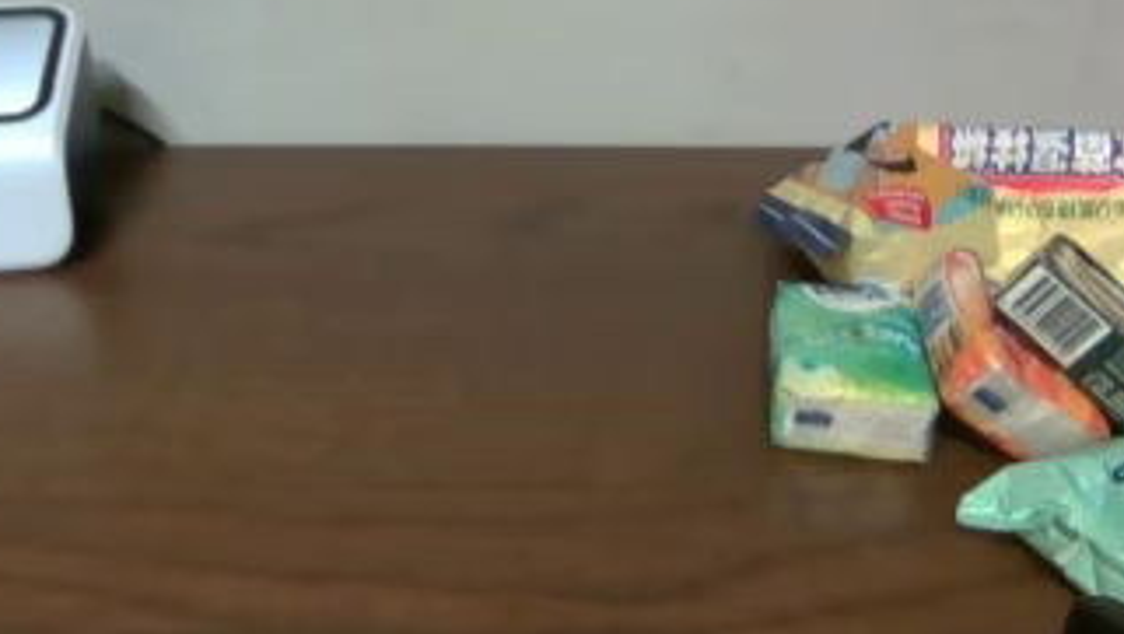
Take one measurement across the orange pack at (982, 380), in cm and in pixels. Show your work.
Real size ≈ 3.4 cm
Edges: (949, 407), (1028, 344)
Apparent size = √((1028 - 949)² + (407 - 344)²) = 101 px
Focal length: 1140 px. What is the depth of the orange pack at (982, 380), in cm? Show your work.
Distance from the camera = focal length · real size / apparent size = 1140 · 3.4 / 101 = 38.4 cm
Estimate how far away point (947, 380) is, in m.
0.379
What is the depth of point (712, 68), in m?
0.579
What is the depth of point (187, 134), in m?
0.618
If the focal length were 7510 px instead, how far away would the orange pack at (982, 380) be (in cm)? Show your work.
Distance from the camera = focal length · real size / apparent size = 7510 · 3.4 / 101 = 252.8 cm
